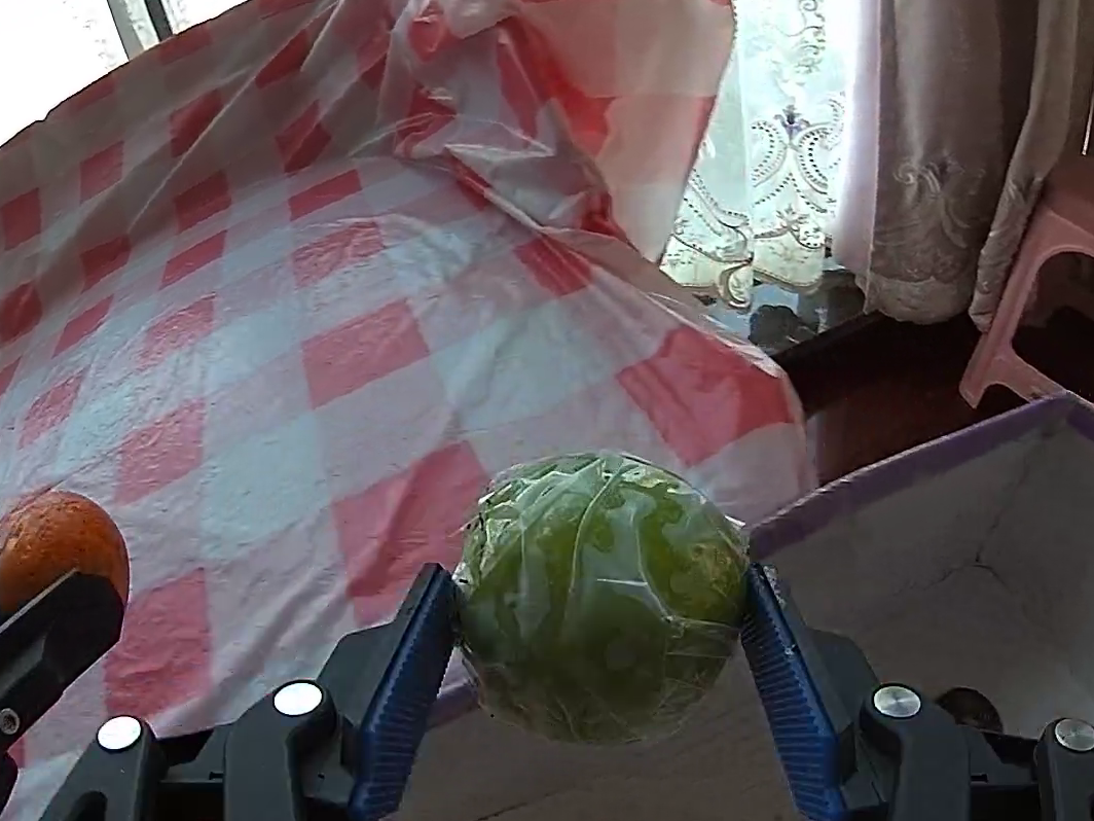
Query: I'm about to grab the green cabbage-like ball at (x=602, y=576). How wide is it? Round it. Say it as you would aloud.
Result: Five centimetres
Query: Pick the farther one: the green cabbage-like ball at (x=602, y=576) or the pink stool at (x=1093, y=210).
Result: The pink stool
